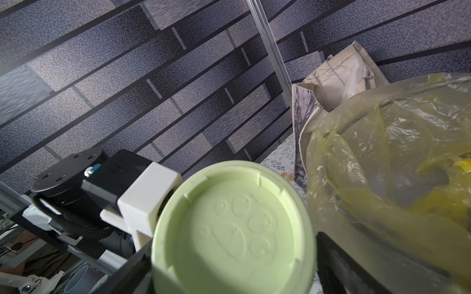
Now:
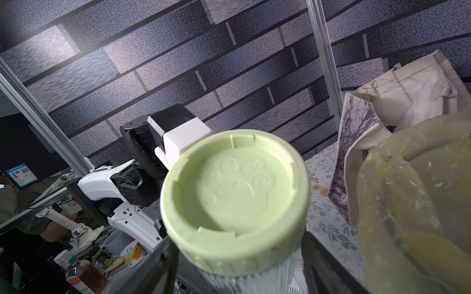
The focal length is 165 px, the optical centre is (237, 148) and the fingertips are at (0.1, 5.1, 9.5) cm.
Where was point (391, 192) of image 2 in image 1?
[328, 161]
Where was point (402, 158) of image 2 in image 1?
[336, 132]
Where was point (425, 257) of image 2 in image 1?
[353, 206]
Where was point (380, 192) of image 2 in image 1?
[320, 163]
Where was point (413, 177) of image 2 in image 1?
[344, 146]
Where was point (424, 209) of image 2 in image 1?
[354, 170]
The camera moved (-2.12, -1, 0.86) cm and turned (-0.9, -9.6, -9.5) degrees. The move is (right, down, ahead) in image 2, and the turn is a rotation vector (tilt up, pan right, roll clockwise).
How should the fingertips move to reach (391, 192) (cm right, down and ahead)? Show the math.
Match in image 1: (328, 161)
Lens distortion: small
With the camera's turn undone = (328, 161) rotated by (0.9, 9.6, 9.5) degrees = (364, 179)
Parallax in x = 364 - 391 = -27 px
Pixels from centre = 364 - 237 = 127 px
Depth = (focal length * move right - pixels from centre * move ahead) / parallax = (165 * (-2.12) - 127 * 0.86) / (-27) = (-349.8 - 109.22) / (-27) = -459.02 / (-27) = 17.0 cm
Right of the camera ≈ 15.9 cm
Down from the camera ≈ 4.3 cm
Offset = (right, down, depth) - fingertips = (15.9, 4.3, 17.0) - (0.1, 5.1, 9.5) = (15.8, -0.8, 7.5) cm
Between the fingers? no
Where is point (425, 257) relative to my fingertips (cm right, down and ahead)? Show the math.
Match in image 1: (353, 206)
Lens distortion: small
With the camera's turn undone = (353, 206) rotated by (0.9, 9.6, 9.5) degrees = (386, 234)
Parallax in x = 386 - 425 = -39 px
Pixels from centre = 386 - 237 = 149 px
Depth = (focal length * move right - pixels from centre * move ahead) / parallax = (165 * (-2.12) - 149 * 0.86) / (-39) = (-349.8 - 128.14) / (-39) = -477.94 / (-39) = 12.3 cm
Right of the camera ≈ 14.1 cm
Down from the camera ≈ 7.6 cm
Offset = (right, down, depth) - fingertips = (14.1, 7.6, 12.3) - (0.1, 5.1, 9.5) = (14.0, 2.5, 2.8) cm
Between the fingers? no
